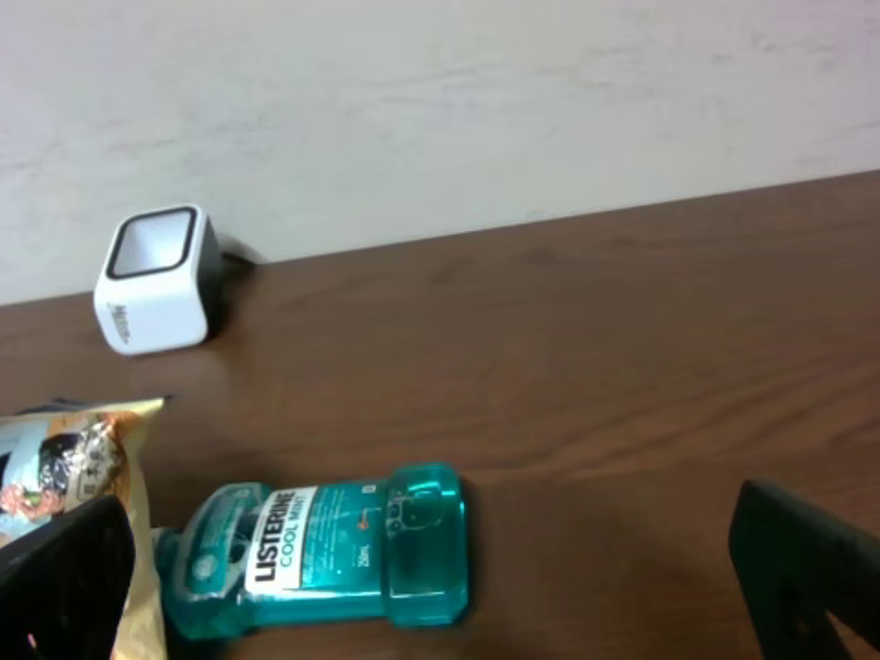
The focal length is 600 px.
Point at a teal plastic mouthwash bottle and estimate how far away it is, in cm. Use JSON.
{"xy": [343, 550], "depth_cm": 25.1}
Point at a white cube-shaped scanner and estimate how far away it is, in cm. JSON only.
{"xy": [160, 281], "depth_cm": 47.0}
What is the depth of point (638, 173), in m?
0.566
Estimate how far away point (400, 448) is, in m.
0.354
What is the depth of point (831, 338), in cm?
37.3
